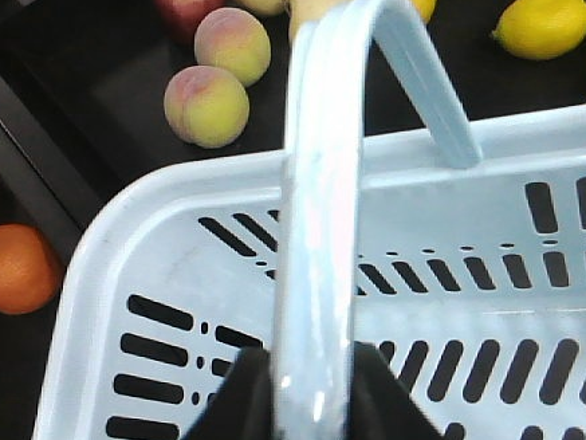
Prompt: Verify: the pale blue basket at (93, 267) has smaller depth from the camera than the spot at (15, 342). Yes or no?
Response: Yes

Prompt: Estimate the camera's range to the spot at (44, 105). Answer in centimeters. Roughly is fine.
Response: About 68 cm

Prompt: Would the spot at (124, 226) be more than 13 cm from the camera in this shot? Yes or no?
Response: Yes

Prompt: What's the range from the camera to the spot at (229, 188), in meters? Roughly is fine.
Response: About 0.26 m

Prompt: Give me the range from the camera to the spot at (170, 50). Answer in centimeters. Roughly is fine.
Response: About 74 cm

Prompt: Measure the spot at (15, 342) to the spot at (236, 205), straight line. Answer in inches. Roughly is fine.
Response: About 15 in

